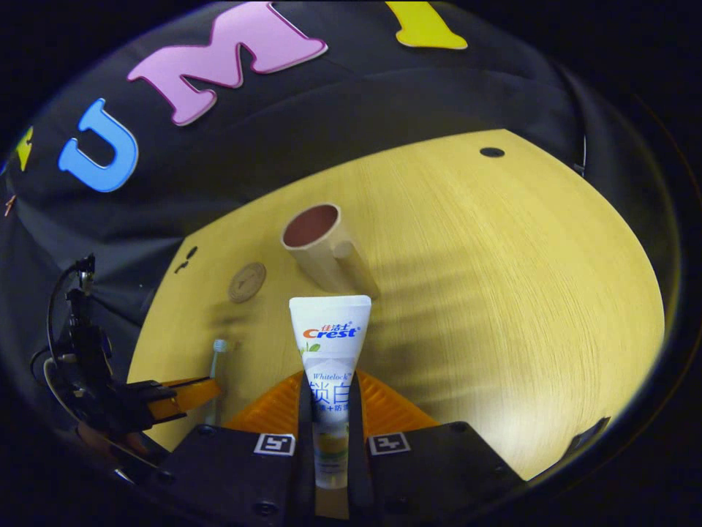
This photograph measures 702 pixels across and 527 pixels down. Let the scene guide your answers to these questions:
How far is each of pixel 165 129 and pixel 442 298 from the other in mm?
648

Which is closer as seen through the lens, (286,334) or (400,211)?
(286,334)

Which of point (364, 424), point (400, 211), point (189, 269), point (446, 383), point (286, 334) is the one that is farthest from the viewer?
point (189, 269)

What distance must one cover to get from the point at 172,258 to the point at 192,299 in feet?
1.505

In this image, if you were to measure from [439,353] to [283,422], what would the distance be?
163 mm

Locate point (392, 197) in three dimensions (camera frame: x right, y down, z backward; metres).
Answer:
(0.071, -0.123, -0.374)

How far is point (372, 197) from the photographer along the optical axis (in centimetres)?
39.7

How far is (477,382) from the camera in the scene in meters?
0.159

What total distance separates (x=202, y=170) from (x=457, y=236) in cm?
58.6

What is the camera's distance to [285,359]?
255mm

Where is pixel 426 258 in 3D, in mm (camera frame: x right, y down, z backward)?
(90, -7, -269)

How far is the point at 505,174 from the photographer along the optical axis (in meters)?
0.299

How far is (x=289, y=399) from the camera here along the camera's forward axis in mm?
97

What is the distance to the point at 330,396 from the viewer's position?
109 mm

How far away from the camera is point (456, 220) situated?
286 millimetres

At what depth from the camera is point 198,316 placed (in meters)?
0.394

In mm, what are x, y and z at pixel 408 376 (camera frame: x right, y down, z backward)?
(56, 118, -191)

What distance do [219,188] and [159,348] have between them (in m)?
0.504

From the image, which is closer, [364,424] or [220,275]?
[364,424]

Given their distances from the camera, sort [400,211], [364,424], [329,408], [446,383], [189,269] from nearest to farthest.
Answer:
1. [364,424]
2. [329,408]
3. [446,383]
4. [400,211]
5. [189,269]

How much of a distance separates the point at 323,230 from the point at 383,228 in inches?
3.72

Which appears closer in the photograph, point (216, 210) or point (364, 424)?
point (364, 424)

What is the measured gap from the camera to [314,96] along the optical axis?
1.159 ft
